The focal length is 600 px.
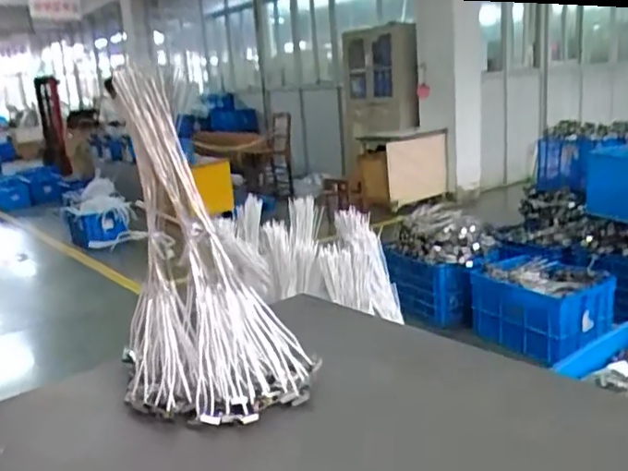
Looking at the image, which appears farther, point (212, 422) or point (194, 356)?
point (194, 356)

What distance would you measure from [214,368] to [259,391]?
96mm

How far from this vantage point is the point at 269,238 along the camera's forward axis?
2211mm

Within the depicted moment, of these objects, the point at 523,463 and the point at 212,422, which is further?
the point at 212,422

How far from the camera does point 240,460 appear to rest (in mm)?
997

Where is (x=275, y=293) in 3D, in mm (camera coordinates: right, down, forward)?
(-145, 219, 2283)

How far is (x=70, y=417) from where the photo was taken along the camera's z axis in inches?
44.40

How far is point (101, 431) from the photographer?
109.9cm

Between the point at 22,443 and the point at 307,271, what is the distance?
106.5 cm

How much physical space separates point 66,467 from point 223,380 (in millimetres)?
306

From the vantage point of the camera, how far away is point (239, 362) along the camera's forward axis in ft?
3.762

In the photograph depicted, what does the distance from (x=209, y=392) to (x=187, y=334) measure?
11.6 centimetres

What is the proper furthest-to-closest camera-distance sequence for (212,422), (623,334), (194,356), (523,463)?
(623,334), (194,356), (212,422), (523,463)

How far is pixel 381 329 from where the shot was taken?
1.444 metres

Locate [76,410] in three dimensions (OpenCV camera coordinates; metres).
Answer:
(-0.452, 0.332, 1.145)

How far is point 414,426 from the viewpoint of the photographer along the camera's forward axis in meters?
0.971

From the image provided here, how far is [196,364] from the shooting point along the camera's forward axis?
1.136 metres

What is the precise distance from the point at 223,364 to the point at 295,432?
0.220 metres

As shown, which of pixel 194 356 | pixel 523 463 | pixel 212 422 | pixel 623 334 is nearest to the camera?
pixel 523 463

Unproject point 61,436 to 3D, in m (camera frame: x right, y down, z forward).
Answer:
(-0.462, 0.368, 1.103)

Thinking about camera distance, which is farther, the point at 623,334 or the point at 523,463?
the point at 623,334

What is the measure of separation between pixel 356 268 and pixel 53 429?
1096 millimetres

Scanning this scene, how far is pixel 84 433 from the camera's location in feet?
3.614
